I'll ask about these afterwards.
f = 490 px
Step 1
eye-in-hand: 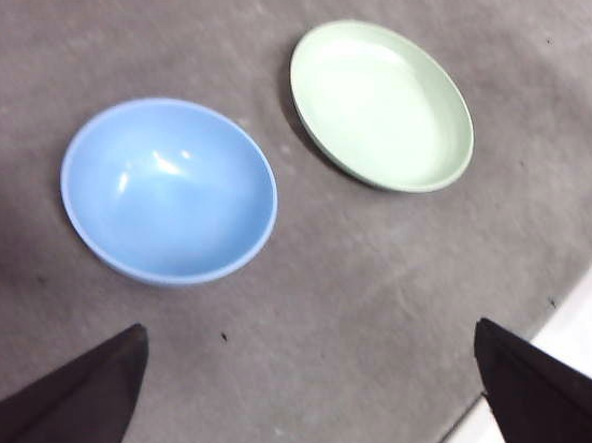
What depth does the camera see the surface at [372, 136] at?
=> 480 mm
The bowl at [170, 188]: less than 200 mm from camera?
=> No
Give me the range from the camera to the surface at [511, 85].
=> 610 mm
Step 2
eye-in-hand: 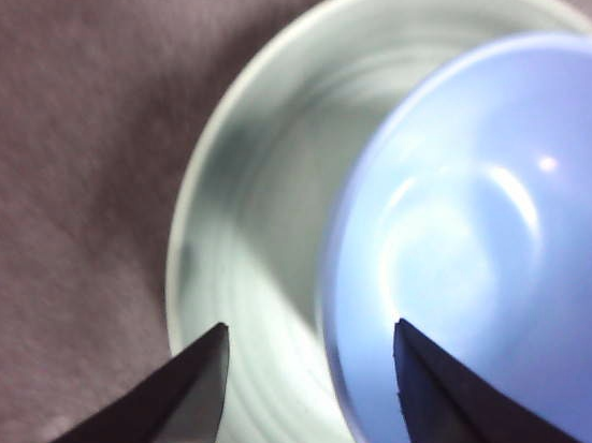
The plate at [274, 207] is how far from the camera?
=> 167 mm
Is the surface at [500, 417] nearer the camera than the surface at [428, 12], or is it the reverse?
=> The surface at [500, 417]
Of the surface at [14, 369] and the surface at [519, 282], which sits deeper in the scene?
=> The surface at [519, 282]
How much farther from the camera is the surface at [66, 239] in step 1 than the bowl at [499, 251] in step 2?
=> 159 mm
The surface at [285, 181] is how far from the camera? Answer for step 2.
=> 169 mm
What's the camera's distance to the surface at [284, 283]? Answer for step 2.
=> 169 mm
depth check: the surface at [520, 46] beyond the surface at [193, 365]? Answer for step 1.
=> Yes
